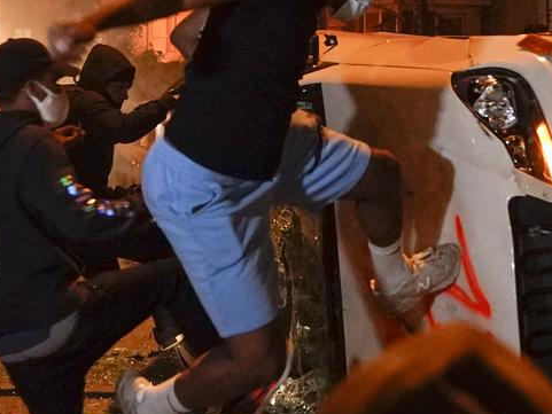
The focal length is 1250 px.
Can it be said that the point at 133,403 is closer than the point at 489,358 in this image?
No

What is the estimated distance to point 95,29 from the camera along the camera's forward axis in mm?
3074

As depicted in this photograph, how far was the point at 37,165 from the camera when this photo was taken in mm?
3703

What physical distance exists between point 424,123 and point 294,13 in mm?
727

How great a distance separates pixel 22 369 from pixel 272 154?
99 centimetres

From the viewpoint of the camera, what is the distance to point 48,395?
374cm

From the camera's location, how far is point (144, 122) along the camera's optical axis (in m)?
5.88

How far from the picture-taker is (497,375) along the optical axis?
120cm

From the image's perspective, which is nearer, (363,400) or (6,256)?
(363,400)

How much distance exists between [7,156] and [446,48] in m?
1.45

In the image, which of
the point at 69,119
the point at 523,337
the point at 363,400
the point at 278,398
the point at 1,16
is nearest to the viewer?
the point at 363,400

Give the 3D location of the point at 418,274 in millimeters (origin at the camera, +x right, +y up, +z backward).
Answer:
(431, -205, -3791)

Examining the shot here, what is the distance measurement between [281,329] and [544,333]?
2.51ft

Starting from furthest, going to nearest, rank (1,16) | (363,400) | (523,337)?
1. (1,16)
2. (523,337)
3. (363,400)

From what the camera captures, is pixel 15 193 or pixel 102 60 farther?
pixel 102 60

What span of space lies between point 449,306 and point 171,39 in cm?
115

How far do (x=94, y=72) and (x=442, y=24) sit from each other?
13.4 meters

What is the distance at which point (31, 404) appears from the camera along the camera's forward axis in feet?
12.4

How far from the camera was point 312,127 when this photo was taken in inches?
147

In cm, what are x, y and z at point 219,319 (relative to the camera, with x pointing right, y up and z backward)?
(-16, -32, -360)

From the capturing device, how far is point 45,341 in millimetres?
3691

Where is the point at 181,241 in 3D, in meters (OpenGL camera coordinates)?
(-0.27, -0.10, -3.58)

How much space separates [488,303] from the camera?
361 centimetres
